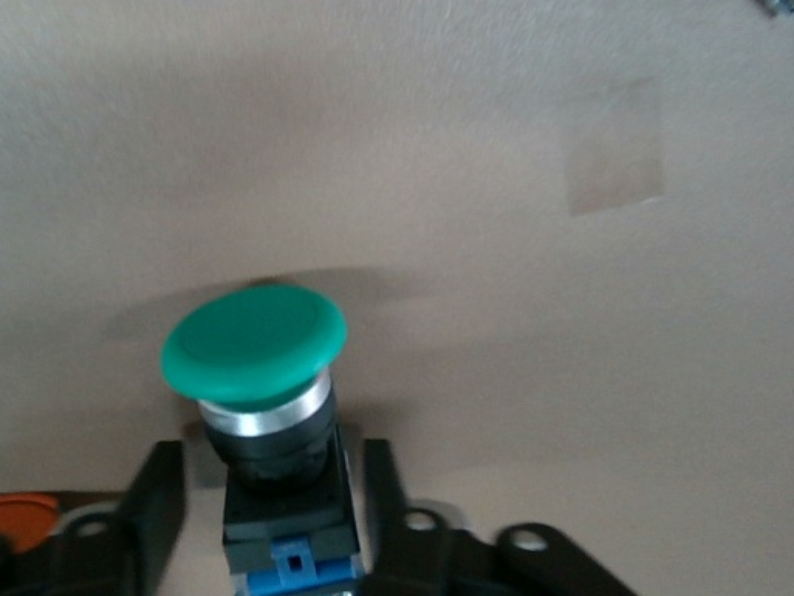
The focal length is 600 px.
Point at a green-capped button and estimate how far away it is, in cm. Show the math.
Pixel: (249, 347)
Endpoints: (164, 346), (341, 346)
Apparent size = 341 - 164 = 177 px
True size ≈ 3.7 cm
Distance = focal length * true size / apparent size = 600 * 3.7 / 177 = 12.5 cm
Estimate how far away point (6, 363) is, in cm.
15.2
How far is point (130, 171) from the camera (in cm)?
13.9
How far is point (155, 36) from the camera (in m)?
0.131
